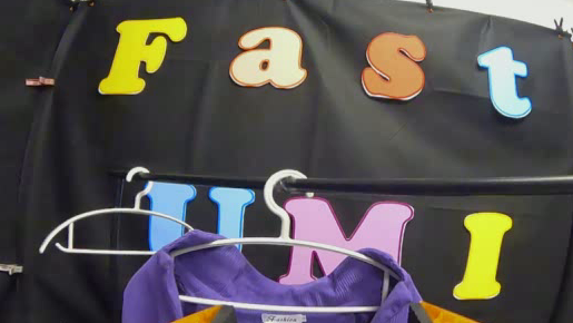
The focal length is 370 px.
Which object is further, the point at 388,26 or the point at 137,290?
the point at 388,26

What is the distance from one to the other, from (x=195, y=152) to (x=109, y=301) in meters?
0.626

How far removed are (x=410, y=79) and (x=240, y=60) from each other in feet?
1.721

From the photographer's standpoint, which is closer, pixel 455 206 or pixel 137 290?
pixel 137 290

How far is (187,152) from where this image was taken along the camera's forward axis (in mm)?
1013

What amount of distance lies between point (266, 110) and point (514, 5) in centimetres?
121.5

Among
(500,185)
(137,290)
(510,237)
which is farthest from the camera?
(510,237)

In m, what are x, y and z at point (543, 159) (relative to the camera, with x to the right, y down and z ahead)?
(0.800, 0.002, 0.906)

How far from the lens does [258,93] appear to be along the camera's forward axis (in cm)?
103.6

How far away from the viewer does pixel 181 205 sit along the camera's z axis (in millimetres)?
969

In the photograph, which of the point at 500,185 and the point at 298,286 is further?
the point at 298,286

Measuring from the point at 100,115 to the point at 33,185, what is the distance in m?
0.360

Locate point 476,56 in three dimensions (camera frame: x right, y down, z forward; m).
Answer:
(0.617, -0.390, 0.999)

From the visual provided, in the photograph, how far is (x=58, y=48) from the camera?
1.051 meters

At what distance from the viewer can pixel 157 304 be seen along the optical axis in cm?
37.9

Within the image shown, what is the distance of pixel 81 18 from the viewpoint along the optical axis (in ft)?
3.574

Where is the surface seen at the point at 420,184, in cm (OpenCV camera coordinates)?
(13.0, 2.6, 33.0)

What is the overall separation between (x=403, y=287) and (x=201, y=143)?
30.19 inches

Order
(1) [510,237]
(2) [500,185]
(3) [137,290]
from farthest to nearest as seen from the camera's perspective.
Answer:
1. (1) [510,237]
2. (3) [137,290]
3. (2) [500,185]

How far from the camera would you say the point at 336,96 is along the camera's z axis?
3.316ft

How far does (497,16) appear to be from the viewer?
1037mm

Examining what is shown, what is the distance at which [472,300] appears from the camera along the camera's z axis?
2.806 feet

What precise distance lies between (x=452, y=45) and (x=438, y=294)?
0.881 metres
